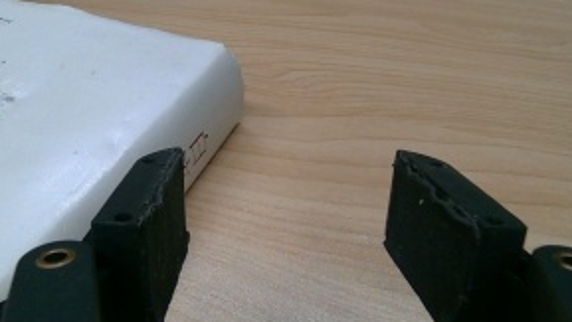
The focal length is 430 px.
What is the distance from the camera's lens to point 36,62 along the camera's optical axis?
158 mm

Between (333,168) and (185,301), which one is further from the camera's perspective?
(333,168)

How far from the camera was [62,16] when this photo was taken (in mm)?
183

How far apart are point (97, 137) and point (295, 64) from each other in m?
0.128

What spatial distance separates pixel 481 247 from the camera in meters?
0.071

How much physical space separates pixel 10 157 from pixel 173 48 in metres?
0.072

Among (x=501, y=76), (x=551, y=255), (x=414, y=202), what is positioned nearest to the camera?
(x=551, y=255)

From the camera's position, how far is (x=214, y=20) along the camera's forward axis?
0.266 meters

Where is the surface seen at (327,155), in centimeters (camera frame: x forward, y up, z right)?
(18.1, 0.2, 1.7)

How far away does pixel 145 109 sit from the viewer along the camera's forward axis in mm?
139

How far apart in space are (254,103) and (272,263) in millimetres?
89

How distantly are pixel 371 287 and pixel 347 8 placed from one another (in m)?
0.196

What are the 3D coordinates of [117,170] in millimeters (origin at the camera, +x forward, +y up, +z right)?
(123, -3, -49)

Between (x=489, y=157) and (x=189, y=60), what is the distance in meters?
0.127

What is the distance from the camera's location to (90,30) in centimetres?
17.5

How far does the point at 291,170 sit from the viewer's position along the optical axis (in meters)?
0.174

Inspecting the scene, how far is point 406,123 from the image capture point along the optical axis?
0.645 feet

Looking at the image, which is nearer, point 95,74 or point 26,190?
point 26,190

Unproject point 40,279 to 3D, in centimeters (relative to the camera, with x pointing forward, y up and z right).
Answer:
(6.0, -1.7, -3.6)

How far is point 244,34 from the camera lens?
0.254 metres

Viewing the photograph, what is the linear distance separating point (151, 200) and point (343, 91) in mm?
152

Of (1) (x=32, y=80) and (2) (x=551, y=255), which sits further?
(1) (x=32, y=80)

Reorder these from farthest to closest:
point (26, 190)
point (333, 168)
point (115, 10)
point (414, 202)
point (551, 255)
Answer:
point (115, 10) > point (333, 168) > point (26, 190) > point (414, 202) > point (551, 255)
